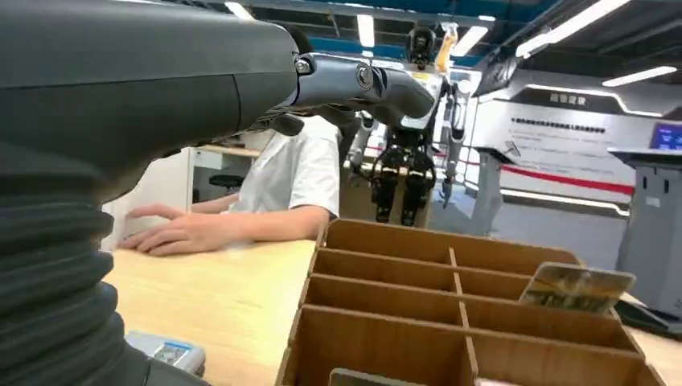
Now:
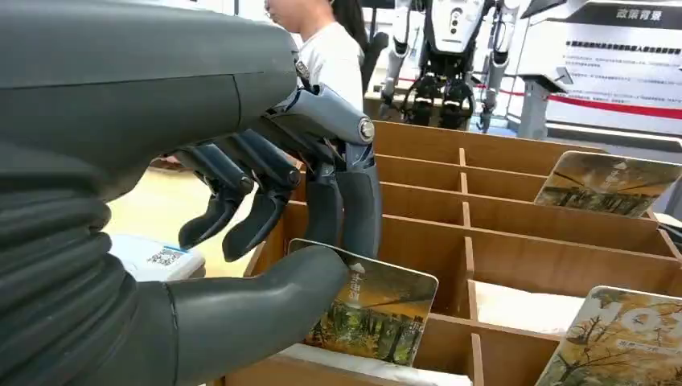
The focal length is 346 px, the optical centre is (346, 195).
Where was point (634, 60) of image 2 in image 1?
[569, 137]
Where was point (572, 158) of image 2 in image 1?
[549, 269]
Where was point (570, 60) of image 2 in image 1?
[516, 135]
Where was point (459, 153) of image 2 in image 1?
[449, 253]
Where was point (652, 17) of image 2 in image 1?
[578, 102]
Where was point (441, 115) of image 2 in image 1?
[407, 184]
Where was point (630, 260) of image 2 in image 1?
[603, 356]
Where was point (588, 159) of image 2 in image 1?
[561, 270]
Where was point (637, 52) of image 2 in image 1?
[570, 130]
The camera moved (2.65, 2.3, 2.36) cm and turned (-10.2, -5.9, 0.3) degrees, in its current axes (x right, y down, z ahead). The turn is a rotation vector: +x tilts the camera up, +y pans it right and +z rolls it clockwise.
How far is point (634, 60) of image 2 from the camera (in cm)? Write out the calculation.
Same point in image 1: (569, 137)
Lens distortion: small
Corrected for the turn = (569, 137) rotated by (10.2, 5.9, -0.3) degrees = (636, 62)
Shift in x = 636 − 634 = 2 px, too small to triangulate
Depth ≈ 372.4 cm
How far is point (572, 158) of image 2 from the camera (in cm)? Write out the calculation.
Same point in image 1: (549, 269)
Lens distortion: small
Corrected for the turn = (549, 269) rotated by (10.2, 5.9, -0.3) degrees = (595, 208)
Shift in y = 208 − 158 = 50 px
Pixels from centre = 208 − 195 = 13 px
Depth = (focal length × move down − pixels from centre × move ahead) ÷ shift = (346 × 2.3 − 13 × 2.36) ÷ 50 = (795.8 − 30.68) ÷ 50 = 765.12 ÷ 50 = 15.3 cm
